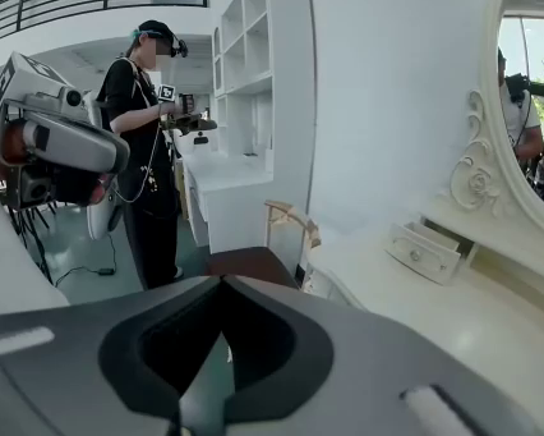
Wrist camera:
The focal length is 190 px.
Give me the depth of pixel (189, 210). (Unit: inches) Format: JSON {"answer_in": 72.6}
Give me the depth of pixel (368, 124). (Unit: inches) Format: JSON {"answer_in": 30.8}
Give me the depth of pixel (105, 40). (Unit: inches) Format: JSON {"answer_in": 56.9}
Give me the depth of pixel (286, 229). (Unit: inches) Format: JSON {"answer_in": 49.7}
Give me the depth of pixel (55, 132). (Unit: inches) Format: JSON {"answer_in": 2.8}
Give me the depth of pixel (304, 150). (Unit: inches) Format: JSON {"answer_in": 42.7}
